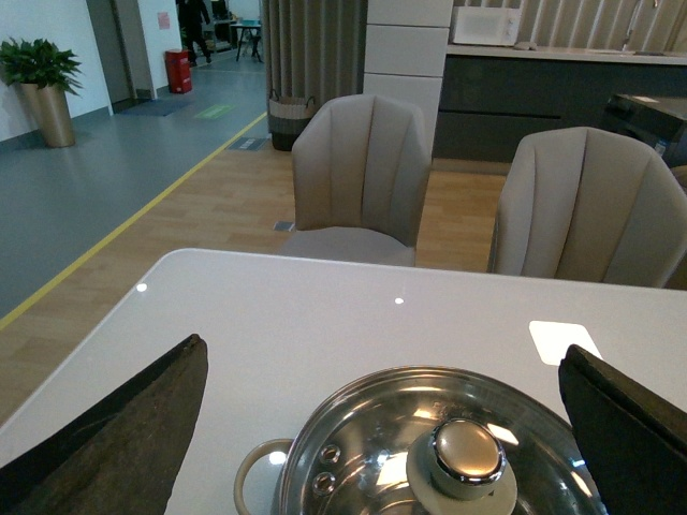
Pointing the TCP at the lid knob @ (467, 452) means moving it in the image down.
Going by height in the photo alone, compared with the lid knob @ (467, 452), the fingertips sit higher.
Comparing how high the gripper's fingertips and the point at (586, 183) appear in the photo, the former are lower.
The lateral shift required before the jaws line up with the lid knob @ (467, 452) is 69mm to the right.
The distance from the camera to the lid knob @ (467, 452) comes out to 265mm.
